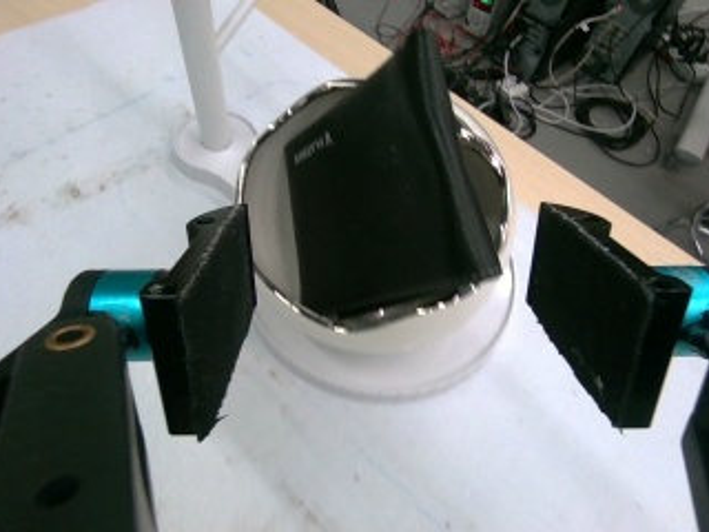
What's the camera depth reading for the point at (x=220, y=98)? I need it in mm.
Answer: 302
Which object has the greater depth, the point at (x=25, y=107) or the point at (x=410, y=377)?
Answer: point at (x=25, y=107)
How far from the camera would you say the point at (x=27, y=213) is? I need it in mm.
Answer: 305
I want to know how far the point at (x=690, y=180) is from the camera. I need it in mm.
Answer: 1288
Quick one: the point at (x=481, y=271) or the point at (x=645, y=497), which is farther out from the camera?
Answer: point at (x=645, y=497)
